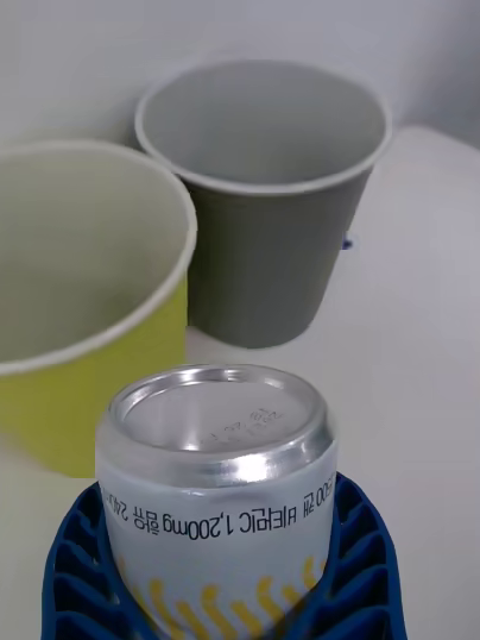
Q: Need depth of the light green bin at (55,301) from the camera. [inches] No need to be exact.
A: Approx. 17in.
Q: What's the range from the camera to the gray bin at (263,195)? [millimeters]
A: Approx. 326mm.
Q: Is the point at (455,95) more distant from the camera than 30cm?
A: Yep.
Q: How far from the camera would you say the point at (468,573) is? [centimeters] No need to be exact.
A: Approx. 38cm.
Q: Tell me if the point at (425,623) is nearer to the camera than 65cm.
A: Yep.
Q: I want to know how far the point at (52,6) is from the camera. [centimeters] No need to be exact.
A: Approx. 32cm.
